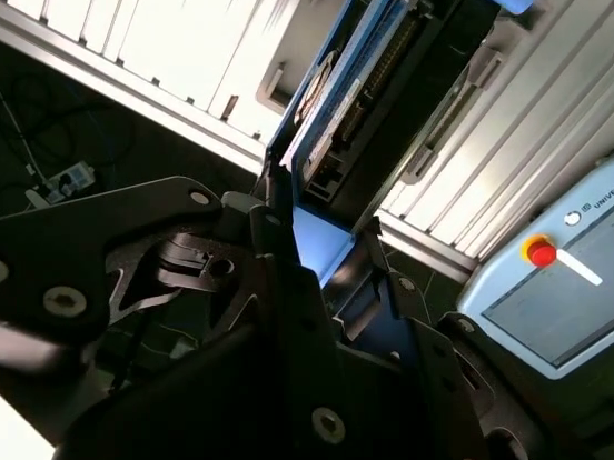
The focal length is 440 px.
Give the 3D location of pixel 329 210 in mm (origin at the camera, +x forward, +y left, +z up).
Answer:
(134, -7, 6)

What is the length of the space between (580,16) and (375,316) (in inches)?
18.59

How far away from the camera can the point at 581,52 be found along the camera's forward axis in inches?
18.10

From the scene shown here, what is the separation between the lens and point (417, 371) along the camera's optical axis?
0.089 m

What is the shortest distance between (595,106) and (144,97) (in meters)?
0.486

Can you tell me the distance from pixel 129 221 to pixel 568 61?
1.685 feet

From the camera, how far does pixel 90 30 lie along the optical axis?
1.430ft

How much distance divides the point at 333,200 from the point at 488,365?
0.203 feet

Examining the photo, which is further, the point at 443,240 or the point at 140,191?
the point at 443,240

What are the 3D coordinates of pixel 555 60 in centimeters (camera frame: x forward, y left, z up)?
(46.2, -25.5, 17.4)

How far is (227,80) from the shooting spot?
464 mm

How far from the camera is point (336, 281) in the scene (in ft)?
0.458

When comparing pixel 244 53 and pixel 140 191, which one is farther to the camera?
pixel 244 53

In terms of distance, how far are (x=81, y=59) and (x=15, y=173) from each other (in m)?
1.149

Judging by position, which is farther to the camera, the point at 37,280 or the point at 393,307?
the point at 393,307

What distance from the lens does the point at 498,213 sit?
541mm

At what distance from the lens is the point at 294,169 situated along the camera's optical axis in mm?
148

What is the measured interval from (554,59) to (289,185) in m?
0.447

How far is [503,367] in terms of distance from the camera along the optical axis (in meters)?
0.111

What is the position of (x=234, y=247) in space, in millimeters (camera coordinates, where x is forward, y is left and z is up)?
(107, 18, -4)

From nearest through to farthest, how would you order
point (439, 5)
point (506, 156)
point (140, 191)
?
point (140, 191), point (439, 5), point (506, 156)

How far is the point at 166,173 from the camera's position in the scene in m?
1.381

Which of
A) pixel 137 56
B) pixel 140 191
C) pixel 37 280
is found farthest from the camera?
pixel 137 56
